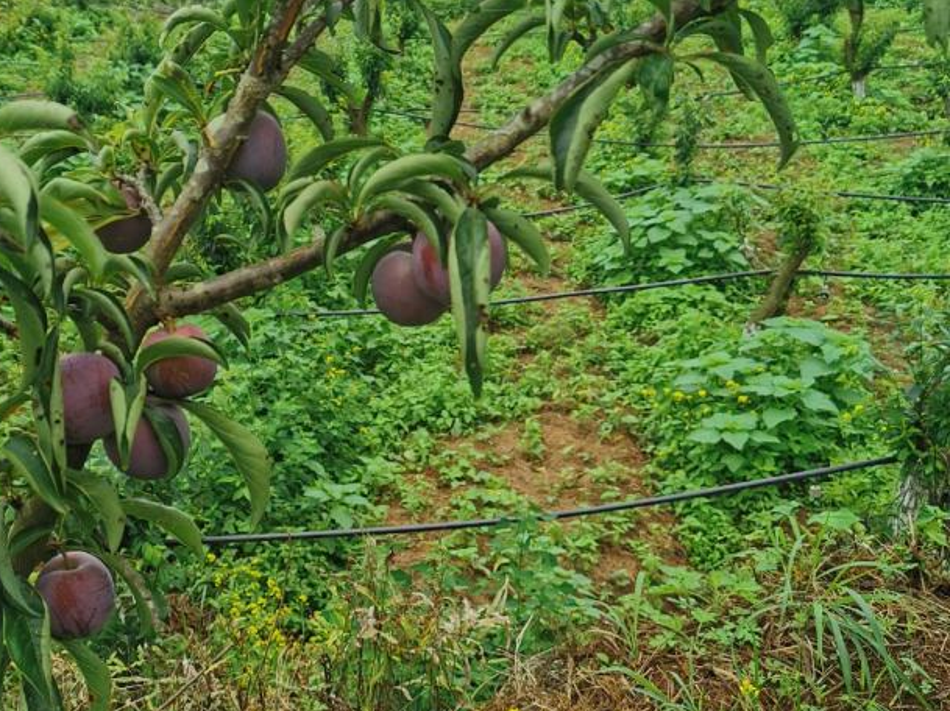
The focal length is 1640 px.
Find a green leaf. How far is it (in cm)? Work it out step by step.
Position in the image: (470, 290)
Edge pixels: (468, 206), (475, 393)
Size in the image = √((475 - 468)² + (393 - 206)²) = 187 px
Real size ≈ 12.0 cm
Distance from the camera = focal length × real size / size in the image = 1640 × 12.0 / 187 = 105.2 cm
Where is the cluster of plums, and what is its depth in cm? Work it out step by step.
Position in the image: (147, 462)
Edge pixels: (56, 635), (159, 332)
Size in the image = √((159 - 56)² + (635 - 332)²) = 320 px
Real size ≈ 22.3 cm
Distance from the camera = focal length × real size / size in the image = 1640 × 22.3 / 320 = 114.3 cm
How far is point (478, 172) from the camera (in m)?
1.101
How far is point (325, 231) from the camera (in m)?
1.114
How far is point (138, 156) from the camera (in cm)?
119.5
